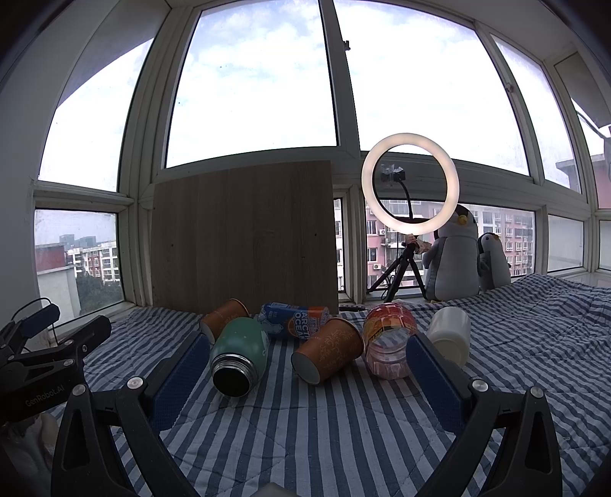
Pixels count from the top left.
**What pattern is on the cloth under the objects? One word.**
Stripes

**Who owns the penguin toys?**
The photo can't tell.

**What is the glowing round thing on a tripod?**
It is a ring light.

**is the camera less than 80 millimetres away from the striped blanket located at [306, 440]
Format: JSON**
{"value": false}

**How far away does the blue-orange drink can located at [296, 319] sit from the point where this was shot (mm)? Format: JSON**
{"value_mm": 407}

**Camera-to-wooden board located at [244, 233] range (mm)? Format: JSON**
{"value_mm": 603}

